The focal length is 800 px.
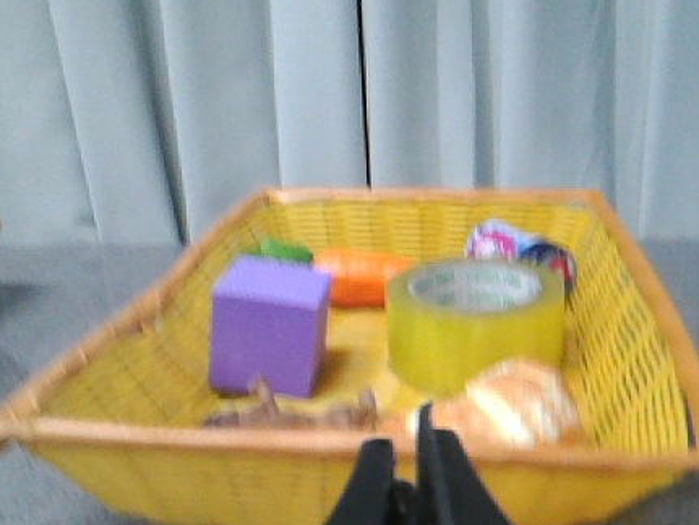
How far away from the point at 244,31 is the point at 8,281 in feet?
1.03

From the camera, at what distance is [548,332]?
454 mm

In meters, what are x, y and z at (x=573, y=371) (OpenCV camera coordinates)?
(0.137, 0.067, 0.482)

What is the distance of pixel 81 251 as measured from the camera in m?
0.82

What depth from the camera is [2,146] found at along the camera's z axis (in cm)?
82.4

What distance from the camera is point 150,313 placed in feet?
1.55

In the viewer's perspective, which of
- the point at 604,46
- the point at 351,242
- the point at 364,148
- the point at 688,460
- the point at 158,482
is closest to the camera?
the point at 688,460

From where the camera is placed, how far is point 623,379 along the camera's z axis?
39.7 cm

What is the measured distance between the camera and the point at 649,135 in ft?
2.39

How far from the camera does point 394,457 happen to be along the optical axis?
10.3cm

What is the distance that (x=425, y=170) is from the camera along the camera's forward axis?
30.64 inches

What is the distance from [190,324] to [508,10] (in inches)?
16.18

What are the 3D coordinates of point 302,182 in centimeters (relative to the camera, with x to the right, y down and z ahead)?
(-4.6, -7.9, 79.3)

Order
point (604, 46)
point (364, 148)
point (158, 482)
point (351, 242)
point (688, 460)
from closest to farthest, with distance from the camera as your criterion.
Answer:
1. point (688, 460)
2. point (158, 482)
3. point (351, 242)
4. point (604, 46)
5. point (364, 148)

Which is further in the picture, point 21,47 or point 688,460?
point 21,47

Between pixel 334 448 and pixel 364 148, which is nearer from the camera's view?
pixel 334 448

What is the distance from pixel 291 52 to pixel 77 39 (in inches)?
7.90

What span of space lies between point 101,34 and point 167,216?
181 millimetres

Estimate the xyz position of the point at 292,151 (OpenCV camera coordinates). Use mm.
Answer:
(-55, -108, 784)

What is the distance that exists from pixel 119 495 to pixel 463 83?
0.53 m

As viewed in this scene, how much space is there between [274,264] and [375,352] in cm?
9.1

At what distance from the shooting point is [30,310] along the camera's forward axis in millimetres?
658

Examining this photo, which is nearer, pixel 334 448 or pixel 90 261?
pixel 334 448
